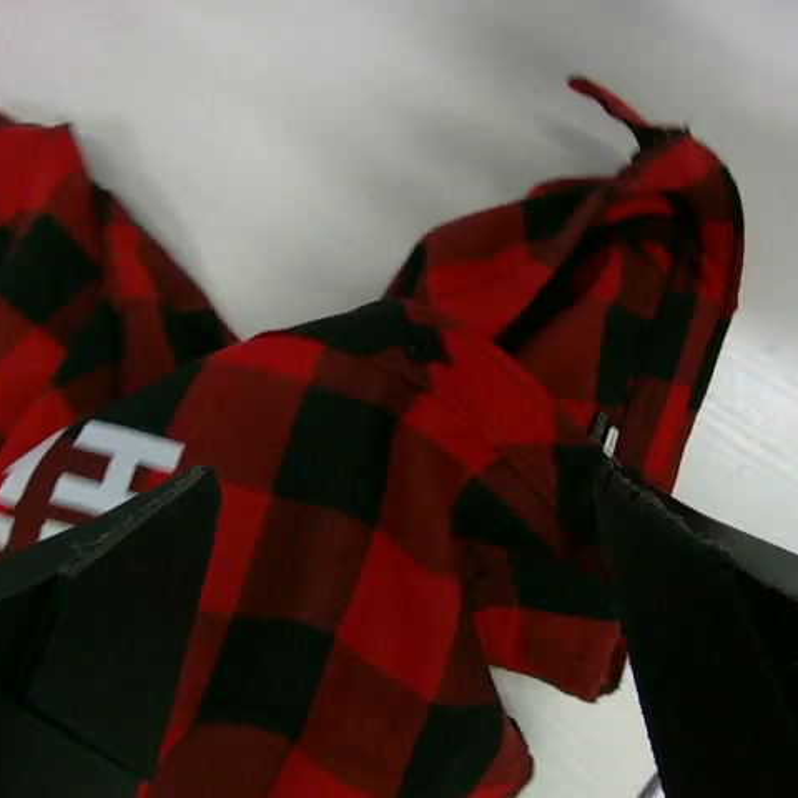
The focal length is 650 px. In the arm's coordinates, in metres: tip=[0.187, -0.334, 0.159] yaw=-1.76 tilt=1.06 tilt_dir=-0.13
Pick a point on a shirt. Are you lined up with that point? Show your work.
Shirt: pixel (354, 615)
Where the gripper would land if lowered vertically: (424, 494)
Offset right in the image ≈ -0.023 m
Offset up in the image ≈ -0.039 m
Image right, in the arm's axes = (cos(yaw), sin(yaw)) = (cos(-1.76), sin(-1.76)) = (-0.188, -0.982)
Image up, in the arm's axes = (-sin(yaw), cos(yaw)) = (0.982, -0.188)
Move = offset right × image right + offset up × image up = -0.023 × (-0.188, -0.982) + (-0.039) × (0.982, -0.188) = (-0.034, 0.030) m
New position = tip + move = (0.187, -0.334) + (-0.034, 0.030) = (0.153, -0.304) m
Length of the move = √((-0.034)² + 0.030²) = 0.045 m
Lined up (within 0.02 m)? 0.045 ≥ 0.02, so no
